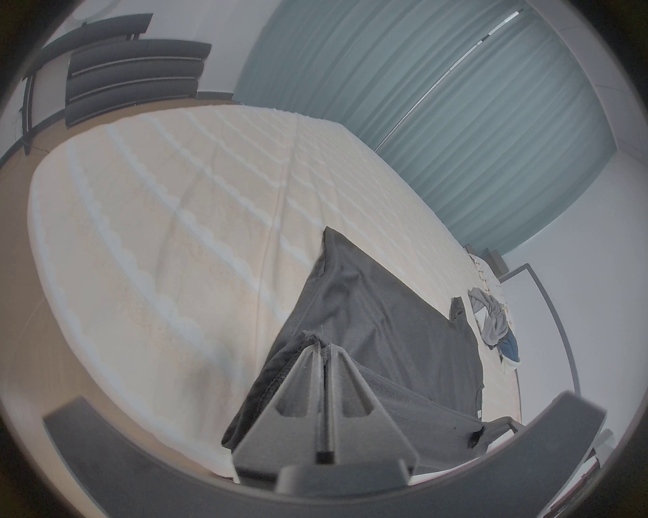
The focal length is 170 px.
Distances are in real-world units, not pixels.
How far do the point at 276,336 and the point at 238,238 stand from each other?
0.371ft

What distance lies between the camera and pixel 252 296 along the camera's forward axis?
163 millimetres

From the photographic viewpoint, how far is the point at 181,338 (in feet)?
0.35

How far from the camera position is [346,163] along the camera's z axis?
0.54m

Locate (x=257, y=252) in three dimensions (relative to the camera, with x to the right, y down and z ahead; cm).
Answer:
(-7.3, -0.8, 19.1)

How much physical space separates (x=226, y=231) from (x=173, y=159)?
155mm

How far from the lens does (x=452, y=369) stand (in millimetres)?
277

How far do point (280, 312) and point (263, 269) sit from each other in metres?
0.05

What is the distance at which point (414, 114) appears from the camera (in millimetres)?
1014

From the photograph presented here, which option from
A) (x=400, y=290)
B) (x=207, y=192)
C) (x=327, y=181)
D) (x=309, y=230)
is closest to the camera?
(x=207, y=192)

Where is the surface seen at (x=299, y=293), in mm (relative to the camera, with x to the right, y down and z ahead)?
(-26, 39, 197)

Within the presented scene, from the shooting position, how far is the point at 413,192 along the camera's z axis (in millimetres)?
1064

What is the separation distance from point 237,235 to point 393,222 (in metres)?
0.42

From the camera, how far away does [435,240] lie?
2.256 ft

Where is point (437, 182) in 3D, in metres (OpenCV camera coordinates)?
(0.982, -0.658, 1.258)

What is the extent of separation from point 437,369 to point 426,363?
42 mm

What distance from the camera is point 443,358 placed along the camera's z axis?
275mm

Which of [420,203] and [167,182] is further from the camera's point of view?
[420,203]

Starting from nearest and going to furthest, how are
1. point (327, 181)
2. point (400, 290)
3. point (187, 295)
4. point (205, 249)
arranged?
point (187, 295)
point (205, 249)
point (400, 290)
point (327, 181)

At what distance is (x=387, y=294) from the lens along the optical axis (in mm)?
275

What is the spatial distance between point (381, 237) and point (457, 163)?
1.41 metres

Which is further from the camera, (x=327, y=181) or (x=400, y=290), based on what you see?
(x=327, y=181)

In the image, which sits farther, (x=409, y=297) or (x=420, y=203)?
(x=420, y=203)
